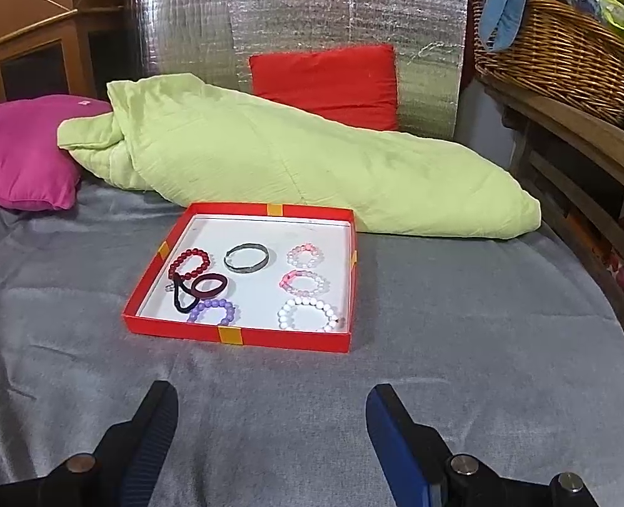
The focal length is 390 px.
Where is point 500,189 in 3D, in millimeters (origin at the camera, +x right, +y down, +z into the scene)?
(314, -111, 579)

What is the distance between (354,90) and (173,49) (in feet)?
1.850

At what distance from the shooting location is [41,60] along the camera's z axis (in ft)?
2.685

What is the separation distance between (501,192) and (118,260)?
62.3cm

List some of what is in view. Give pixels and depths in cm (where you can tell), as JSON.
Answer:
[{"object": "wicker basket", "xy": [556, 47], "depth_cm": 57.9}, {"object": "magenta cushion", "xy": [6, 160], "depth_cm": 56.4}, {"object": "grey bangle", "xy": [245, 257]}, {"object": "red cushion", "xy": [325, 85], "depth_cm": 100.3}, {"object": "green quilt", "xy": [294, 160], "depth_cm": 58.7}, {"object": "shallow red tray", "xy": [237, 335], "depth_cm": 40.3}]

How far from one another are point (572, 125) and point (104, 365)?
2.741 feet

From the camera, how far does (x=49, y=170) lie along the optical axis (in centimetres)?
59.3

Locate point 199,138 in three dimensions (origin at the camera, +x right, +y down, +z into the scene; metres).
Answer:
(-0.177, -0.188, 0.583)

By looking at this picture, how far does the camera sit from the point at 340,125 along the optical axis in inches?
27.44

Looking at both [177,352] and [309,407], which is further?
[177,352]

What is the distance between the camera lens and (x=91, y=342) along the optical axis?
1.310ft

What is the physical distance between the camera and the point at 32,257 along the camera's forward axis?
1.777 feet

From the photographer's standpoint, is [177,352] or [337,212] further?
[337,212]

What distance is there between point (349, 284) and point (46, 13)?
1088 mm

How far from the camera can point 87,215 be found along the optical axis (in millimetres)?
662

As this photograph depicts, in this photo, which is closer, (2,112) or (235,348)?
(235,348)

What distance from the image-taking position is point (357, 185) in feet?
1.936

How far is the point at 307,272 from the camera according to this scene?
1.666ft
